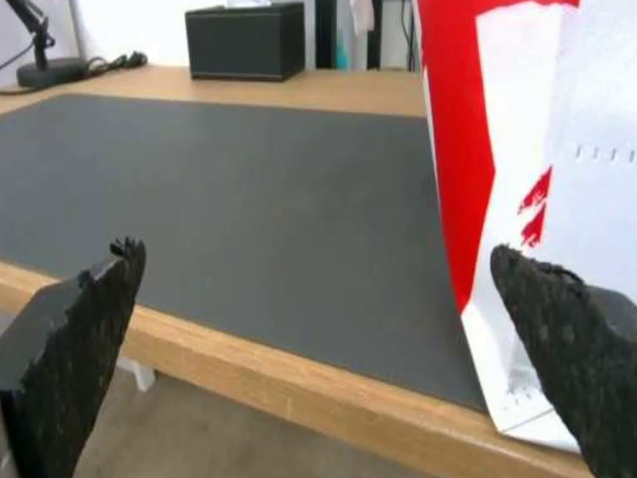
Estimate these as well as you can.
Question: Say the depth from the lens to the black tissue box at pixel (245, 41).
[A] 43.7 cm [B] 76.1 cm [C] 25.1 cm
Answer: B

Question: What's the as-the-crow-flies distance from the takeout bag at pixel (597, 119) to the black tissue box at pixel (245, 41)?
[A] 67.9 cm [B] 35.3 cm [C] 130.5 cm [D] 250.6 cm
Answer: A

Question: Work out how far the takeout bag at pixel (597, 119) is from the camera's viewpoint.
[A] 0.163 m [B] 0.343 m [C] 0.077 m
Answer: A

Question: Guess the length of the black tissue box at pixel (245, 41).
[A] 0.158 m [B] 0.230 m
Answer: B

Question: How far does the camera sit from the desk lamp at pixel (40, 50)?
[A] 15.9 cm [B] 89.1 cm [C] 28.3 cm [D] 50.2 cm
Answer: B

